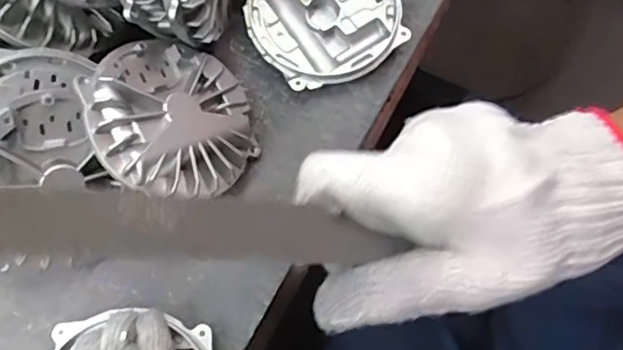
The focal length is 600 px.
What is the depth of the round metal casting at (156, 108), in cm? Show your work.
Edge pixels: (83, 120), (251, 120)
Physical span ~ 10.6 cm
Span in the image = 251 - 83 = 168 px
Distance = focal length * physical span / span in the image = 600 * 10.6 / 168 = 37.9 cm
